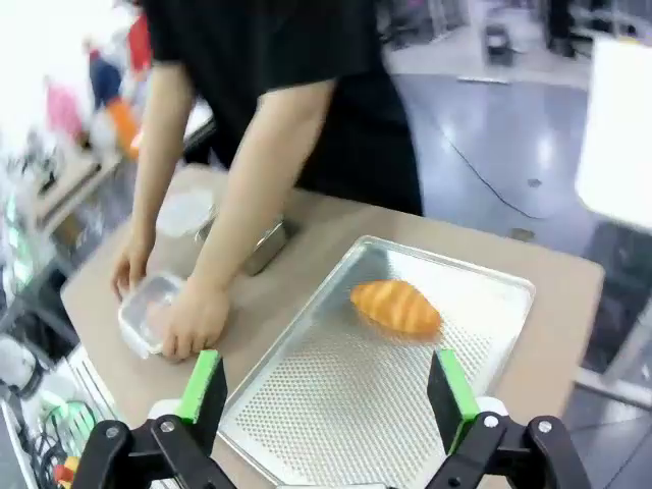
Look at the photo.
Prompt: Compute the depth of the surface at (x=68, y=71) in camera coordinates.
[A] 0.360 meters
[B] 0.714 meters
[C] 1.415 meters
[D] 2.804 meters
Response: D

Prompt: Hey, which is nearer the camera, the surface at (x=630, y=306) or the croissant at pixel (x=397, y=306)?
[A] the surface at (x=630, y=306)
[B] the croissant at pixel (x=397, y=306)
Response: B

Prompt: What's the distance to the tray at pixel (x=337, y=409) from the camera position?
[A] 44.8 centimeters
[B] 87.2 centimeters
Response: A

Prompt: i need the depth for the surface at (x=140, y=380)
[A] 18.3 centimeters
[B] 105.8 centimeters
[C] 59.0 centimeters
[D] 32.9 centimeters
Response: C

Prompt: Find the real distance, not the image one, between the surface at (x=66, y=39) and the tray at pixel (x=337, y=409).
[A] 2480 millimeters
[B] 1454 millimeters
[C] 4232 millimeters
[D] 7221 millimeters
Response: C

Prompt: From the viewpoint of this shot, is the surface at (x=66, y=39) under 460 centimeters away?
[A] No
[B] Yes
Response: B

